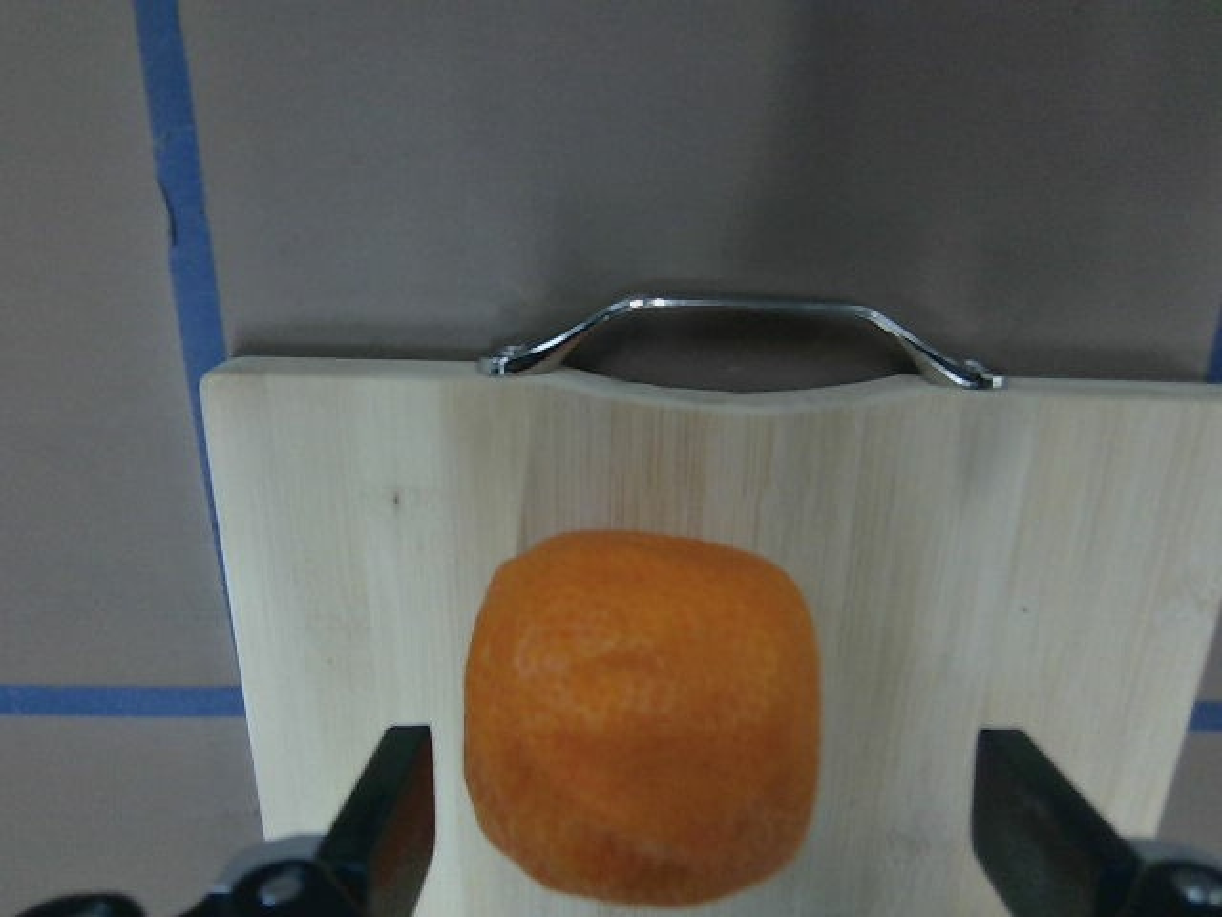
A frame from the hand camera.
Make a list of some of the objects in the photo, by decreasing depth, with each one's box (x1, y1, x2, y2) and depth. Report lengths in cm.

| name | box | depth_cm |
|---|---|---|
| wooden cutting board | [204, 357, 1222, 917] | 21.4 |
| orange fruit | [464, 531, 819, 906] | 15.1 |

